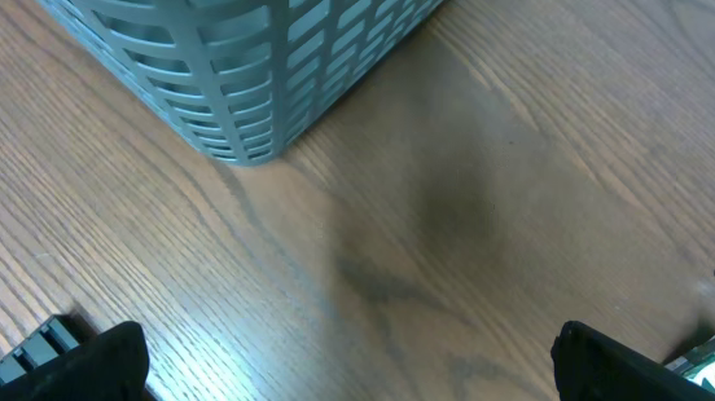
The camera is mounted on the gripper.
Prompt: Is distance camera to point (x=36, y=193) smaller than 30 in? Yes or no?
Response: Yes

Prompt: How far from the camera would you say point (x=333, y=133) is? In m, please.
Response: ~0.366 m

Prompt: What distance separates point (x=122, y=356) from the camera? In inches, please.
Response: ~3.4 in

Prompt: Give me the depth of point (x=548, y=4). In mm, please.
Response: ~438 mm

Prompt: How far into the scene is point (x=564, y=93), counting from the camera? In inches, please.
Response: ~16.1 in

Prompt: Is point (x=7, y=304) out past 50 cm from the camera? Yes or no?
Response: No

